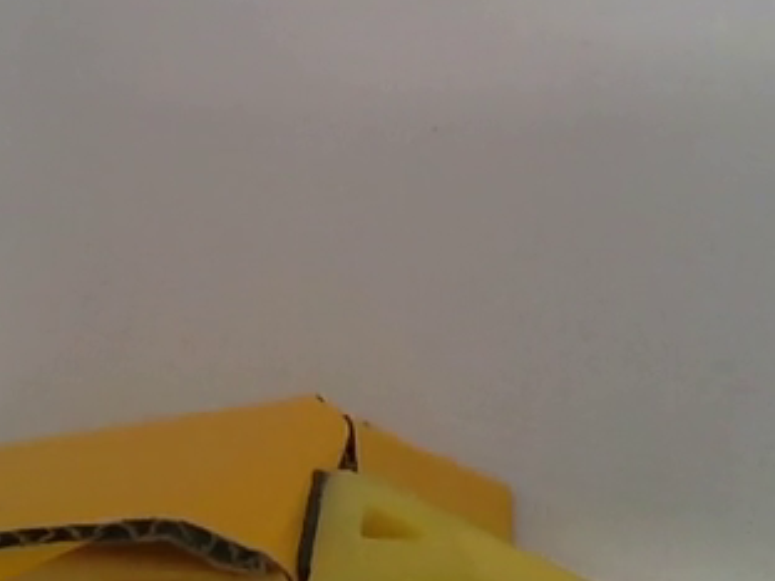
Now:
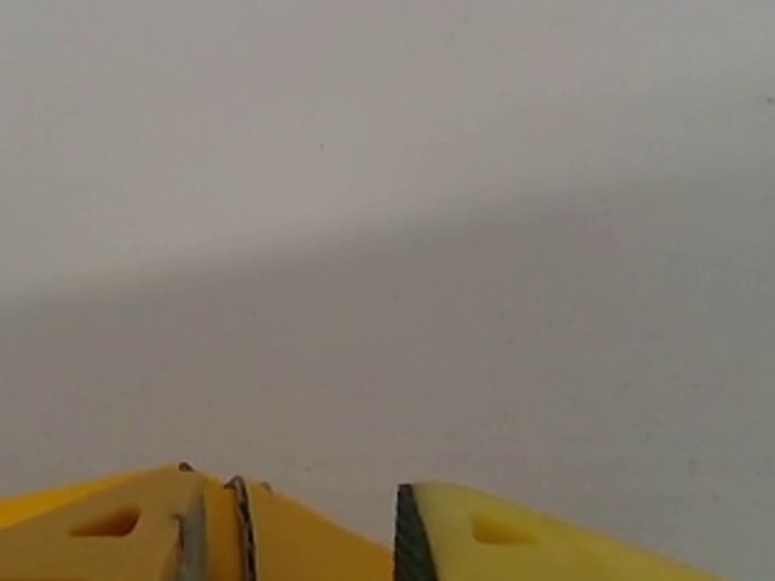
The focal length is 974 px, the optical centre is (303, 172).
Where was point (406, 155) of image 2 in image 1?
[524, 158]
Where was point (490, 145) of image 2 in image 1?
[611, 167]
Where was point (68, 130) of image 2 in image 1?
[183, 56]
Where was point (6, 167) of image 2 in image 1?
[115, 80]
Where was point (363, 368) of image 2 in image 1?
[445, 361]
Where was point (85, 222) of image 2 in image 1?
[189, 154]
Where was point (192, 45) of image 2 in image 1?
out of view
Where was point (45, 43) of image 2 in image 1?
out of view
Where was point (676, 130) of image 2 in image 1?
out of view
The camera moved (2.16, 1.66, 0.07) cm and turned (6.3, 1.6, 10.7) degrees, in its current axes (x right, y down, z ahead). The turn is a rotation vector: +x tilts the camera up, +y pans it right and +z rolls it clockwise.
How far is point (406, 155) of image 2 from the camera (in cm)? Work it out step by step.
Match in image 1: (524, 158)
Lens distortion: small
Without the rotation = (524, 158) rotated by (-6.3, -1.6, -10.7) degrees = (500, 226)
Shift in x = 500 − 406 = 94 px
Pixels from centre = 500 − 303 = 197 px
Depth = (focal length × move right − pixels from centre × move ahead) ÷ shift = (974 × 2.16 − 197 × 0.07) ÷ 94 = (2103.84 − 13.79) ÷ 94 = 2090.05 ÷ 94 = 22.2 cm
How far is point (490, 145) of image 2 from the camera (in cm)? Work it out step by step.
Match in image 1: (611, 167)
Lens distortion: small
Without the rotation = (611, 167) rotated by (-6.3, -1.6, -10.7) degrees = (586, 219)
Shift in x = 586 − 490 = 96 px
Pixels from centre = 586 − 303 = 283 px
Depth = (focal length × move right − pixels from centre × move ahead) ÷ shift = (974 × 2.16 − 283 × 0.07) ÷ 96 = (2103.84 − 19.81) ÷ 96 = 2084.03 ÷ 96 = 21.7 cm
